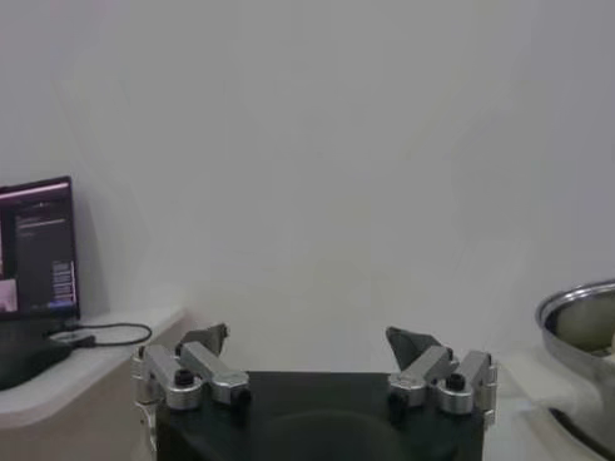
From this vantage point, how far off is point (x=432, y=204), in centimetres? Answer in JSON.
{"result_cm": 64.0}
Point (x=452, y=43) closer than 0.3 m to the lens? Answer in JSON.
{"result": false}
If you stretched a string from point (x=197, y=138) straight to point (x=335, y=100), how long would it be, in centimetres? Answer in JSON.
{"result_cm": 23.6}
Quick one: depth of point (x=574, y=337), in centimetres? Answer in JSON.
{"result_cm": 44.0}
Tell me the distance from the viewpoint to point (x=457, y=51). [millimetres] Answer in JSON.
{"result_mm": 615}
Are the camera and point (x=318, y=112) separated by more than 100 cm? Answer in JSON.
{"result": false}
